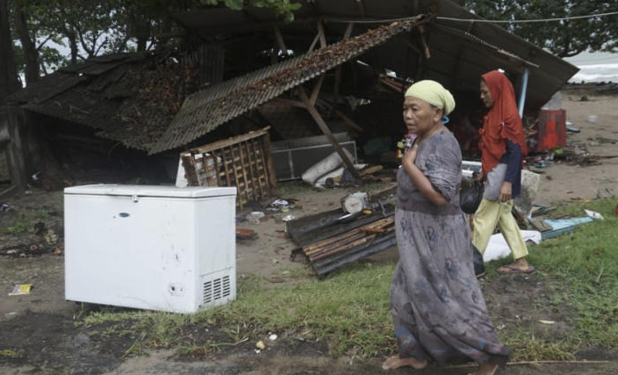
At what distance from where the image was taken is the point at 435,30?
9679 mm

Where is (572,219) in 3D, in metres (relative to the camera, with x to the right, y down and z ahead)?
(2.87, 0.34, 6.46)

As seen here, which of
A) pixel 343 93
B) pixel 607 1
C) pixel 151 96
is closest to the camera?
pixel 151 96

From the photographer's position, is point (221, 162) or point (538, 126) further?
point (538, 126)

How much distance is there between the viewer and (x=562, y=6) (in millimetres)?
20055

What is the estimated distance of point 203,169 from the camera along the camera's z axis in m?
8.36

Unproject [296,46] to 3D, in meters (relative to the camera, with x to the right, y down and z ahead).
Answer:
(-0.27, -3.04, 12.67)

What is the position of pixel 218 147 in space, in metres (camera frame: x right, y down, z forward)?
(-1.32, -0.59, 8.57)

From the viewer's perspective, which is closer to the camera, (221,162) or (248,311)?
(248,311)

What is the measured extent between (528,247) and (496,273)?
89 centimetres

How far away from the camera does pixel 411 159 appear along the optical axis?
3.16 m

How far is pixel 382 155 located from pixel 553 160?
3.15 m

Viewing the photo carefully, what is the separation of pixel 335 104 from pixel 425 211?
9.20 meters

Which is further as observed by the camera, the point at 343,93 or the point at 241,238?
the point at 343,93

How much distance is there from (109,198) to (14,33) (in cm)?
2241

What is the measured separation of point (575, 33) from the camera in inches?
864

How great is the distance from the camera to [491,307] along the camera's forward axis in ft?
13.9

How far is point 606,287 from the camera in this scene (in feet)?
14.4

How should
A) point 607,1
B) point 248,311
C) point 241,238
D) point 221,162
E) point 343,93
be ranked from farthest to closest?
point 607,1
point 343,93
point 221,162
point 241,238
point 248,311

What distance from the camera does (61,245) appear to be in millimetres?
7062

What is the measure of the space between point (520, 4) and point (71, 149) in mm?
16133

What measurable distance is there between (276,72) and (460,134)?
14.2 feet

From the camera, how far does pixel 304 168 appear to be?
1064 centimetres
